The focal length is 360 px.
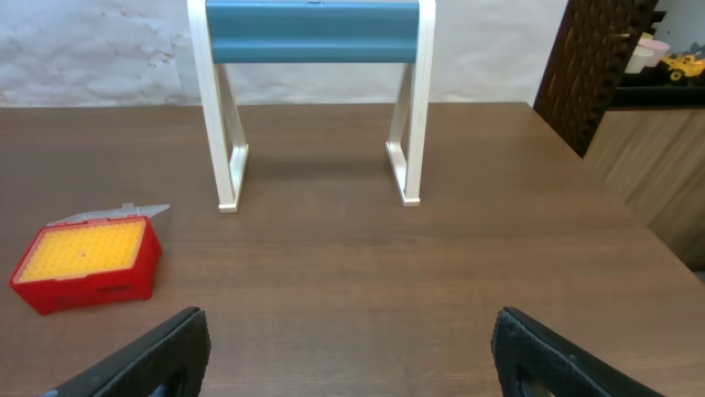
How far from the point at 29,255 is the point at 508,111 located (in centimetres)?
86.3

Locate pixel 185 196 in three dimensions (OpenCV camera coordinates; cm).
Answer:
(-25.9, -0.8, 56.4)

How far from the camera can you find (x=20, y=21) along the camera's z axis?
64.9cm

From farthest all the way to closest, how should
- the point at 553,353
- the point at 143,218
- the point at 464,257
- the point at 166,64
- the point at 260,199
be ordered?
the point at 166,64 > the point at 260,199 > the point at 464,257 > the point at 143,218 > the point at 553,353

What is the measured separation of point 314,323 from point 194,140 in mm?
443

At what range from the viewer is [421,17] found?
1.441 ft

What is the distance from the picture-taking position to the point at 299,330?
0.41 meters

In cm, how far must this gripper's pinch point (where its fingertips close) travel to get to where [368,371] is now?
31.9

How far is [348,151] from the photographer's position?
67.3cm

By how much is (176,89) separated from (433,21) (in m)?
0.56

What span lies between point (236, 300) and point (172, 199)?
8.81 inches

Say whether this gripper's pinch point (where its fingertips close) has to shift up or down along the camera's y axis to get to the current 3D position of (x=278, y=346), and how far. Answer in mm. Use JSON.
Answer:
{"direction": "down", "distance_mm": 125}

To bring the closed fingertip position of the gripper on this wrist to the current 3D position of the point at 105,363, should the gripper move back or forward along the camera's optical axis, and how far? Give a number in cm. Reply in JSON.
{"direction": "back", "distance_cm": 2.7}

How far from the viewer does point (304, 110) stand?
2.543ft

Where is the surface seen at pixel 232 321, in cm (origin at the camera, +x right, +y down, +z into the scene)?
(-13.6, 13.8, 41.6)

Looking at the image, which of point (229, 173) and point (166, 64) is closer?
point (229, 173)

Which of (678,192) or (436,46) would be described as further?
(678,192)

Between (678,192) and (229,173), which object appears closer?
(229,173)

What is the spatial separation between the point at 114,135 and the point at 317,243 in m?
0.47

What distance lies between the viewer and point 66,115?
2.375ft

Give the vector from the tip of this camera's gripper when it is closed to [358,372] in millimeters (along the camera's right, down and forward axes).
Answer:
(8, 145, 282)

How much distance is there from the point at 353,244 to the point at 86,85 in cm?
65.5

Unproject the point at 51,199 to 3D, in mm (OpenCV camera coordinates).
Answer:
(-460, -4, 549)

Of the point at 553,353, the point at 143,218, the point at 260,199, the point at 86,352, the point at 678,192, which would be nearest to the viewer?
the point at 553,353

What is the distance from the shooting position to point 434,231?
534mm

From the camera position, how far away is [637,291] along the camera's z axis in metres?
0.47

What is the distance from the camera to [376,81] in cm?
78.2
